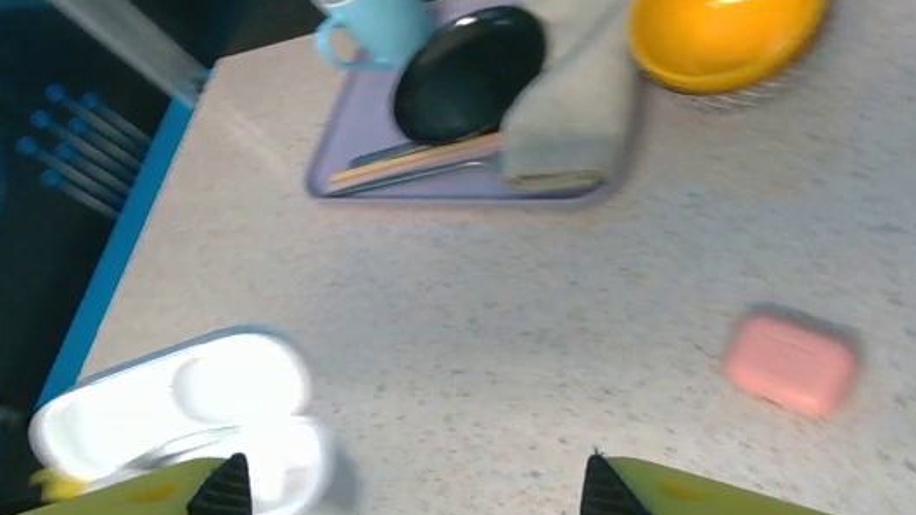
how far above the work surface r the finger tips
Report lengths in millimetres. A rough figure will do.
321
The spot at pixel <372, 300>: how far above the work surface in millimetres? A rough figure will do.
0
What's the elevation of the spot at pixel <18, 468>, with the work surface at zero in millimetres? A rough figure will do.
311
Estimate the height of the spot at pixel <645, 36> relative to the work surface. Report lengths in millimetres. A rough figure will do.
66
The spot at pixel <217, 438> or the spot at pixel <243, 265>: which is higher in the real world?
spot at pixel <217, 438>
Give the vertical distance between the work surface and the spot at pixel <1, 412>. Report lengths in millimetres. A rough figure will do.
305
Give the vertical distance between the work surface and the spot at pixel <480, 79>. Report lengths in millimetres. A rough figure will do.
15
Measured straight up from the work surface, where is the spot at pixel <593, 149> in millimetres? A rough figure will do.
33
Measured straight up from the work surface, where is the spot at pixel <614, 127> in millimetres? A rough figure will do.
30
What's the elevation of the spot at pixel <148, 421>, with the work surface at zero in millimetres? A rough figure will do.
311
